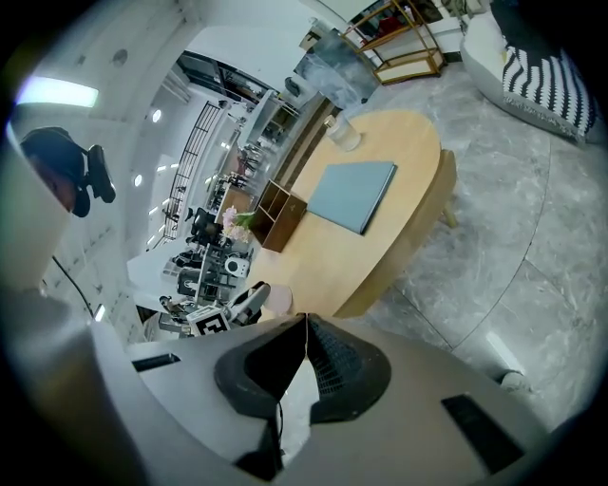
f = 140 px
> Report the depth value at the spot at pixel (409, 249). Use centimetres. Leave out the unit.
23.8
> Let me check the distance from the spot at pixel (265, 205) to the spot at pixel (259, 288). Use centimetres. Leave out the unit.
28.6
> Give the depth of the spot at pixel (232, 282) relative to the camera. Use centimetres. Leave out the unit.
299.8
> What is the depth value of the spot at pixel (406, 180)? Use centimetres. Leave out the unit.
20.2
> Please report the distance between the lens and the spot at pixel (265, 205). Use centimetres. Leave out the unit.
47.4
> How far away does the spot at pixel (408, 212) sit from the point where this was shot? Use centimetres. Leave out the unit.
18.9
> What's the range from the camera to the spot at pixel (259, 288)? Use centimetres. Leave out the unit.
31.7
